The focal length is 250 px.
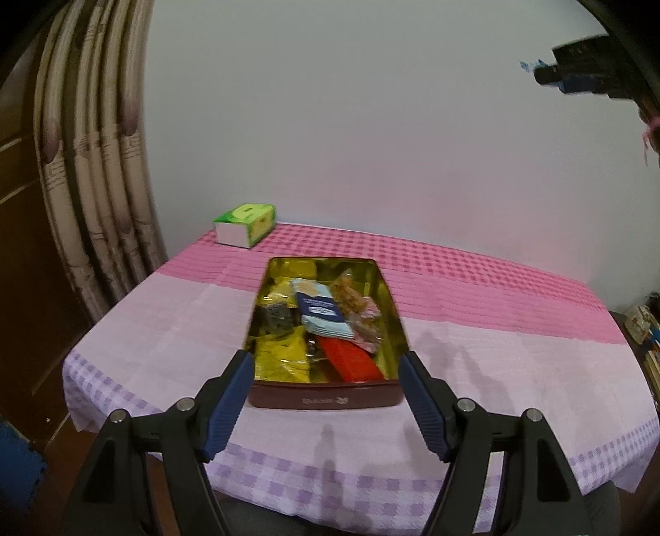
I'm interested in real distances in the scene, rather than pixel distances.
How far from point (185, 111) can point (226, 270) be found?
54.5 centimetres

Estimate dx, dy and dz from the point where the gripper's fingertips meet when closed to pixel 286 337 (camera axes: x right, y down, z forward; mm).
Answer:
(-44, 27, 156)

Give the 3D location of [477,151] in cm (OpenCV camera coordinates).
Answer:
(35.4, -31.1, 45.2)

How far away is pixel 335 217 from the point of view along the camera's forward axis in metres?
0.631

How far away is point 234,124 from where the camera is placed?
1.785ft

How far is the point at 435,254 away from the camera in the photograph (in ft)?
1.832

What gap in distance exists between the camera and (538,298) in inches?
16.71

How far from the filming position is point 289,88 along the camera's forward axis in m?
0.471

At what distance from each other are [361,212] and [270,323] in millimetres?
421

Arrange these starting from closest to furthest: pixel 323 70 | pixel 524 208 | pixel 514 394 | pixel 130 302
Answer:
pixel 514 394 < pixel 130 302 < pixel 323 70 < pixel 524 208

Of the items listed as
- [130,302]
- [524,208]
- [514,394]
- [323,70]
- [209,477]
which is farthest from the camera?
[524,208]

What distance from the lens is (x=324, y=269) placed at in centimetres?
42.1

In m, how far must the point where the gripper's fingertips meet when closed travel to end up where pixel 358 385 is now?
0.114

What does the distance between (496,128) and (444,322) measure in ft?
1.567

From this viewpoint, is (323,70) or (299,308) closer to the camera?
(299,308)

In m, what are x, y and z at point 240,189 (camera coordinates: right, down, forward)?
(-0.237, -0.265, 0.646)

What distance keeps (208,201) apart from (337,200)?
1.302 feet

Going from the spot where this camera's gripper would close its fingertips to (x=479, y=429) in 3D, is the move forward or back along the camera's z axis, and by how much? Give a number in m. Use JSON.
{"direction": "back", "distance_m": 0.074}

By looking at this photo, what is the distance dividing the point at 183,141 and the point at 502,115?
87.3 centimetres

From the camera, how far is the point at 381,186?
0.562 metres

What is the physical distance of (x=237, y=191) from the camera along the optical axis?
2.133 feet

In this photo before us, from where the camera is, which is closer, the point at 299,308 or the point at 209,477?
the point at 209,477

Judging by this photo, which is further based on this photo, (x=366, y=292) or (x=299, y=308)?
(x=366, y=292)

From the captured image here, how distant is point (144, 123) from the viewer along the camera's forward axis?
57.2cm

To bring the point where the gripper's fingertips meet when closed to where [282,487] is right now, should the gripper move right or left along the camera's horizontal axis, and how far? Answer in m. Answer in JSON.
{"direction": "left", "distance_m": 0.037}

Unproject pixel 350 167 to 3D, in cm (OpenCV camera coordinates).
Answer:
(5.9, -27.7, 55.5)

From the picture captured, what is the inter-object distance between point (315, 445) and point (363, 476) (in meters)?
0.056
